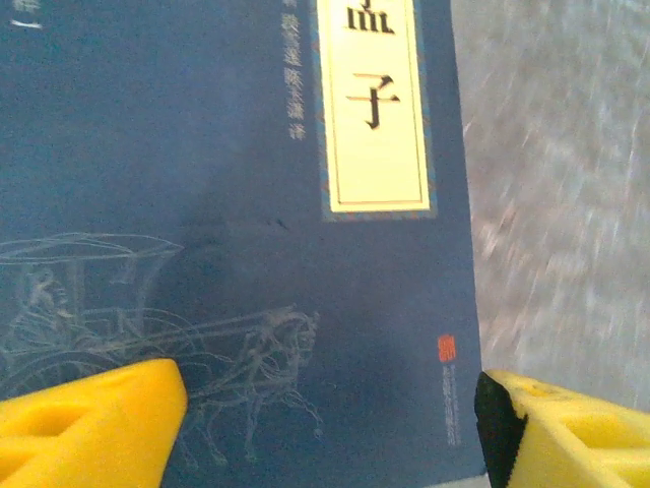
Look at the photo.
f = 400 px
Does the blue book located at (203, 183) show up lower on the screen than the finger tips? no
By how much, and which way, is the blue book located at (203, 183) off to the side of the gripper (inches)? left: 1.3 in
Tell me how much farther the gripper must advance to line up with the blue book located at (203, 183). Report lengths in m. about 0.031 m
